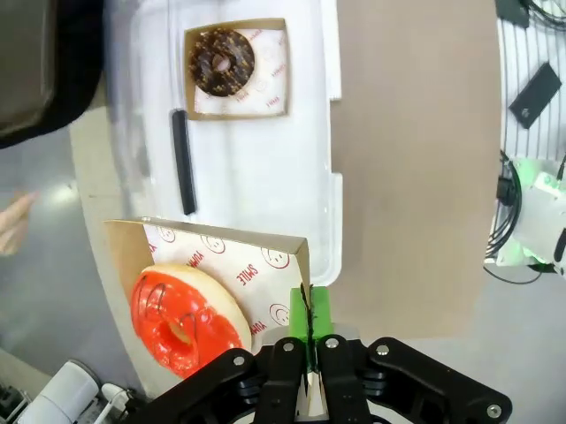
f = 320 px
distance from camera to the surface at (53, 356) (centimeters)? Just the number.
227.6
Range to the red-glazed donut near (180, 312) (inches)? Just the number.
6.3
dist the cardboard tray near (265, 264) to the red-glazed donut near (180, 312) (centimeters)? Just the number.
5.4
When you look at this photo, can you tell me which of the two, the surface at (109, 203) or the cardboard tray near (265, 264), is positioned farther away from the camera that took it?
surface at (109, 203)
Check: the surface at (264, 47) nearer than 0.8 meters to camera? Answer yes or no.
yes
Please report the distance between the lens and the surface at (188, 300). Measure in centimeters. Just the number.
15.7
